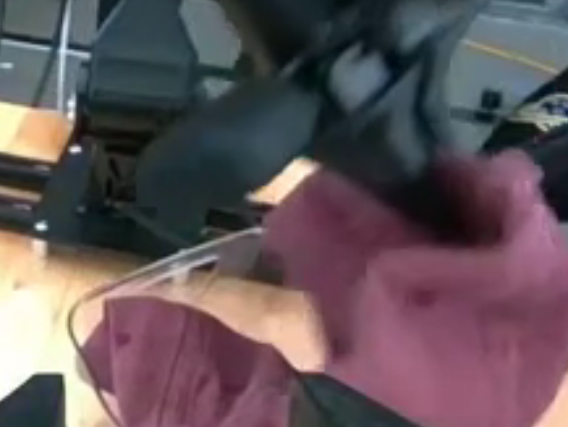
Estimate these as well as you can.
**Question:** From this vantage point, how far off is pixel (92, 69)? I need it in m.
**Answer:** The depth is 0.559 m.

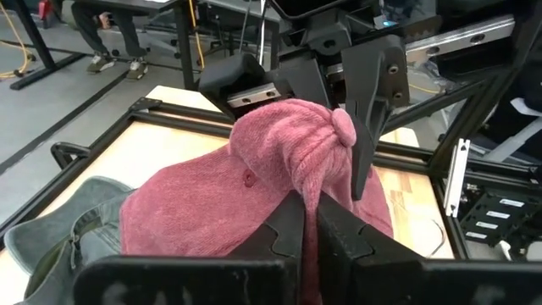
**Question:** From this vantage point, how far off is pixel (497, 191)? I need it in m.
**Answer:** The depth is 0.605 m.

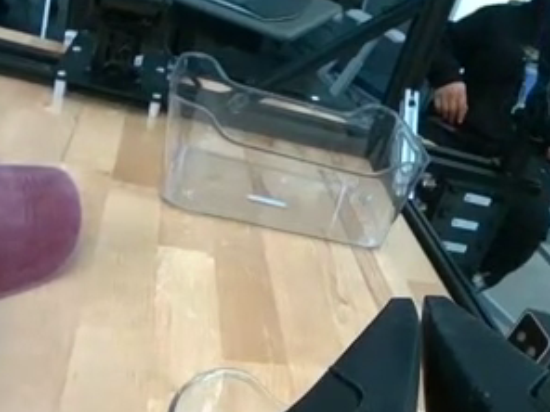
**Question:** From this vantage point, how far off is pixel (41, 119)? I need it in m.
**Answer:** The depth is 0.678 m.

